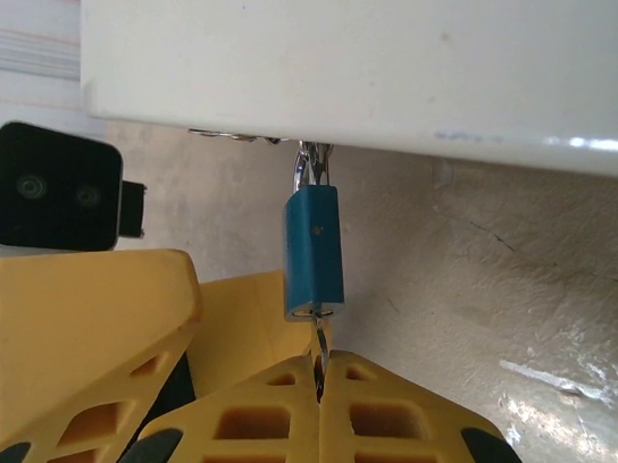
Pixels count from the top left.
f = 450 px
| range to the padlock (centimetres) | 8.7 |
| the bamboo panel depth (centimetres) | bamboo panel not found |
